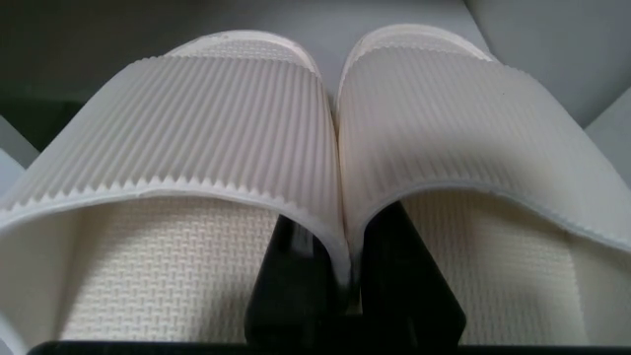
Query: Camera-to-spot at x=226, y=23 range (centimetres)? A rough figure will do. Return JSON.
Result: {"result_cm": 26}
